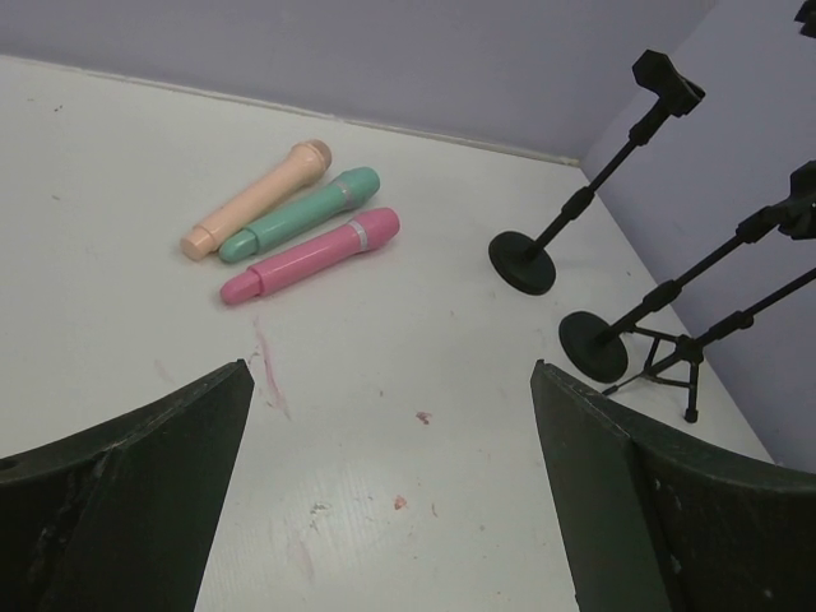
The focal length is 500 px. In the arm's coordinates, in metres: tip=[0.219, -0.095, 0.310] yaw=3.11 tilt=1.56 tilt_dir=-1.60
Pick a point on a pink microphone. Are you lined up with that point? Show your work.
Pink microphone: pixel (372, 228)
Where the gripper would land, going straight down: (224, 575)
Offset right in the picture ≈ 0.076 m
Offset up in the picture ≈ 0.364 m
Picture right, in the arm's axes = (cos(yaw), sin(yaw)) = (cos(3.11), sin(3.11)) = (-1.000, 0.032)
Picture up, in the arm's axes = (-sin(yaw), cos(yaw)) = (-0.032, -1.000)
Move = offset right · picture right + offset up · picture up = 0.076 · (-1.000, 0.032) + 0.364 · (-0.032, -1.000) = (-0.088, -0.362) m
Target = tip + move = (0.219, -0.095) + (-0.088, -0.362) = (0.131, -0.457) m
Length of the move = √((-0.088)² + (-0.362)²) = 0.373 m
Lined up (within 0.02 m)? 0.373 ≥ 0.02, so no
